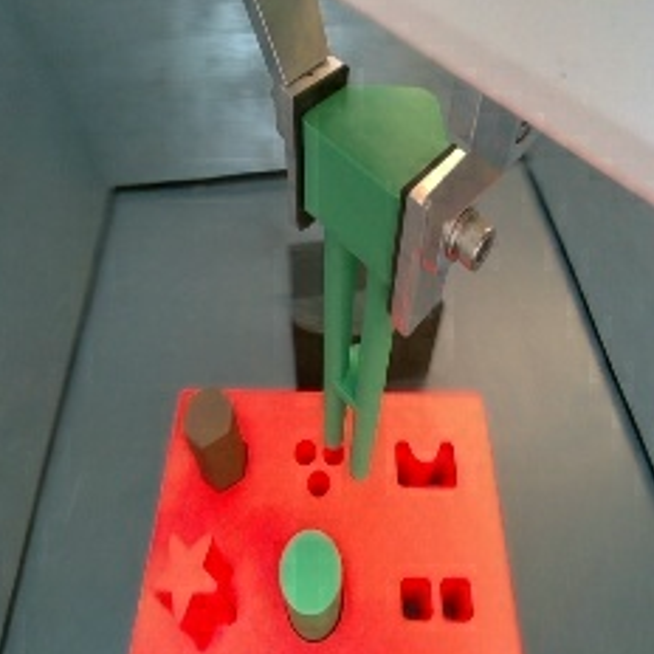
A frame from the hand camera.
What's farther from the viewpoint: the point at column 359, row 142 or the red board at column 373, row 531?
The red board at column 373, row 531.
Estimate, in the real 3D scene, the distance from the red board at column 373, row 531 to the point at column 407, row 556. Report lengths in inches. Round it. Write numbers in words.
One inch.
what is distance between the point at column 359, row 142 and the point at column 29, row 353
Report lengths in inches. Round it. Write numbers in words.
Fifteen inches.
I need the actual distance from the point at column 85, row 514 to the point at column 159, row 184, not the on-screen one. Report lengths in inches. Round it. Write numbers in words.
Twelve inches.
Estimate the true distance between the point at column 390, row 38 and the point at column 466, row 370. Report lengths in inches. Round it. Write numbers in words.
Twelve inches.
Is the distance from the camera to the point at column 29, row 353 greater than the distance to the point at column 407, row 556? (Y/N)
Y.
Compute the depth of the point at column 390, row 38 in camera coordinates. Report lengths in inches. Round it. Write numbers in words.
Twenty inches.
